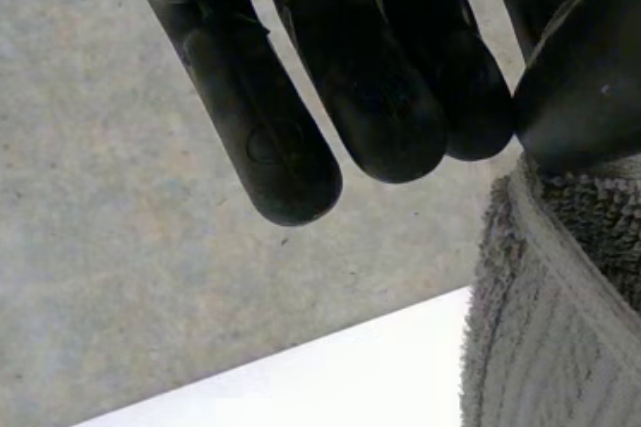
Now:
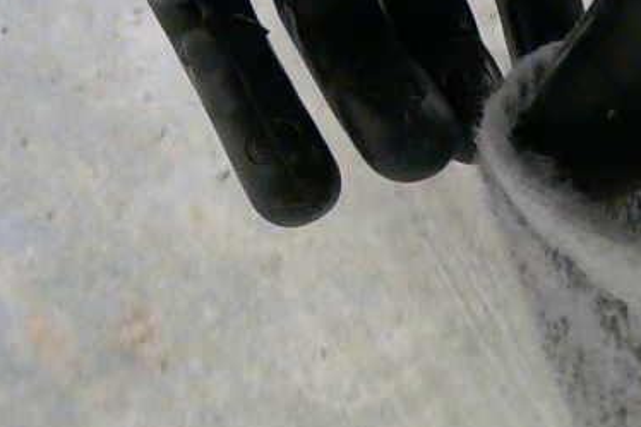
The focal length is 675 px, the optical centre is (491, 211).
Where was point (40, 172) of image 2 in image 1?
out of view
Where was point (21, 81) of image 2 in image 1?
out of view
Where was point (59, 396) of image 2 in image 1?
out of view
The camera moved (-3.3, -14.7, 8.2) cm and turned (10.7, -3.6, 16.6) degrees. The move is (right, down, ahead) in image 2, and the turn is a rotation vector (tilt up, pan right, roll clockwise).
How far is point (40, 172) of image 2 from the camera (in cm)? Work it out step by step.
Same point in image 1: out of view, so can't triangulate
Depth by eye: about 52.1 cm
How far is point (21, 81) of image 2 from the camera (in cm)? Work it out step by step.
Same point in image 1: out of view, so can't triangulate
Depth by eye: about 52.8 cm
